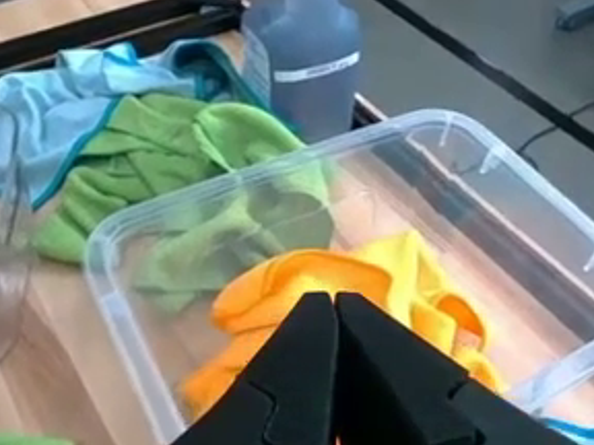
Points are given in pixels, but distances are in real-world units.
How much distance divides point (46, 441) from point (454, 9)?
2.35 m

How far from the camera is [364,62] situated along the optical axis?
2.18 meters

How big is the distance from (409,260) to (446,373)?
1.053 ft

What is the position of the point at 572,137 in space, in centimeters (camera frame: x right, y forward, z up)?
(81.1, 198.3, 25.4)

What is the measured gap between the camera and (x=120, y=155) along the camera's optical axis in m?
0.56

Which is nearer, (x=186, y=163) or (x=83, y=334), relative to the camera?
(x=83, y=334)

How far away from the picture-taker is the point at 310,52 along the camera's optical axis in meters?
0.52

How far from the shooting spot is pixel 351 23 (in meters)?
0.54

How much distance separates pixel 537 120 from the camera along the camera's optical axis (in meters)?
2.03

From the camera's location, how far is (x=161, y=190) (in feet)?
1.75

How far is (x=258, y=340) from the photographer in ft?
1.17

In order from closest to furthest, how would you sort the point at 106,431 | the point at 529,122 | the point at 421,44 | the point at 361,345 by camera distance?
the point at 361,345 → the point at 106,431 → the point at 529,122 → the point at 421,44

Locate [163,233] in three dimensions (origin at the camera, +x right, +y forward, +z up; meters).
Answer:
(-0.075, 0.376, -0.006)

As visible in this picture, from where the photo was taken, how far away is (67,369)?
452 mm

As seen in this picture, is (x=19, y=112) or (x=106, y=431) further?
(x=19, y=112)

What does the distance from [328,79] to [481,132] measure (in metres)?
0.17

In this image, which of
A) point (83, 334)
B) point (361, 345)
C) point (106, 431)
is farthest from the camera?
point (83, 334)

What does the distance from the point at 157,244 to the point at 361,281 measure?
11.7cm

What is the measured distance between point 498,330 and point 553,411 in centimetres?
6.7

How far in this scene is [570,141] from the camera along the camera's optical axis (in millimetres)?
1968

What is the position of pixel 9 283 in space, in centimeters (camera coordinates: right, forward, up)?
(-21.5, 49.2, -4.5)

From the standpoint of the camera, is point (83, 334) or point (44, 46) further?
point (44, 46)

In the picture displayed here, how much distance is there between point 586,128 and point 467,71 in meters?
0.41
